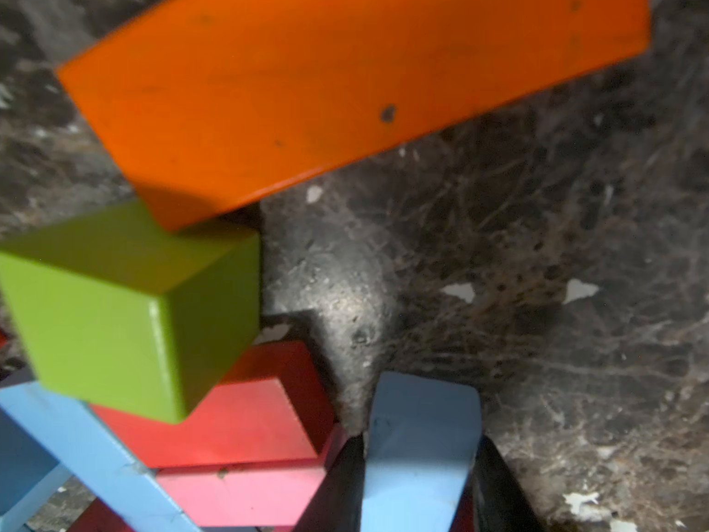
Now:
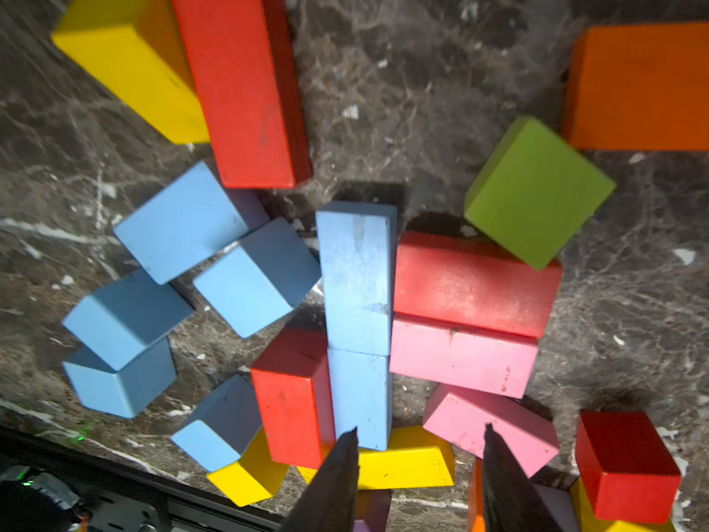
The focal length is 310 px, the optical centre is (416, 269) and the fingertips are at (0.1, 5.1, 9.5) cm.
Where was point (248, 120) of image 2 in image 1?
out of view
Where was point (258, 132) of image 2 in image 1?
out of view
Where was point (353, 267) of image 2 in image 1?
[70, 434]
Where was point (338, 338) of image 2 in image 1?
[123, 506]
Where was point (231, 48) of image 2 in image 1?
out of view
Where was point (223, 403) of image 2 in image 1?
out of view
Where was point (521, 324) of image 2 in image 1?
[284, 449]
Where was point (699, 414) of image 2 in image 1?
[611, 469]
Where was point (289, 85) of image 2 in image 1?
out of view
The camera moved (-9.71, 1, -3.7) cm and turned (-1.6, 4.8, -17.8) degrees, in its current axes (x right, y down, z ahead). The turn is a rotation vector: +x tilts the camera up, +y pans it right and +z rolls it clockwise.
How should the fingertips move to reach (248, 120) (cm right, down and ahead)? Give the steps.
Same point in image 1: out of view, so can't triangulate
Depth ~ 10.4 cm
Right of the camera ~ -5.7 cm
Down from the camera ~ -4.7 cm
Offset = (right, down, depth) - fingertips = (-5.7, -4.7, 10.4) - (0.1, 5.1, 9.5) = (-5.8, -9.8, 0.9) cm
Is that point where the fingertips would close? no
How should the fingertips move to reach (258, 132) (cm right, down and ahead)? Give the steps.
Same point in image 1: out of view, so can't triangulate
Depth ~ 10.6 cm
Right of the camera ~ -5.4 cm
Down from the camera ~ -4.4 cm
Offset = (right, down, depth) - fingertips = (-5.4, -4.4, 10.6) - (0.1, 5.1, 9.5) = (-5.5, -9.5, 1.1) cm
Is that point where the fingertips would close? no
